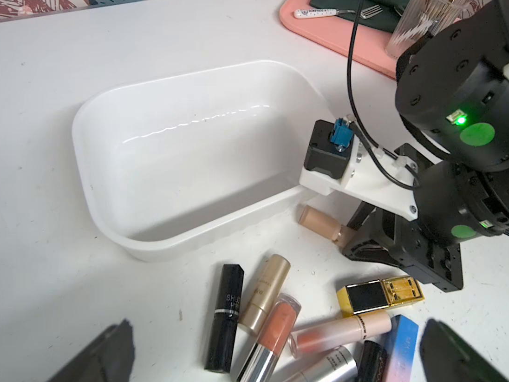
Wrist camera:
Do you know how far the fingertips are from the beige lipstick at (323, 222)? Reply in plain English.
22.3 cm in a straight line.
how far sideways is the white storage box at (194, 157) from the tool tip
Reply in plain English.
I'd say 9.2 cm left.
distance from camera to the white storage box at (194, 157)? Reply in plain English.
34.8 cm, roughly.
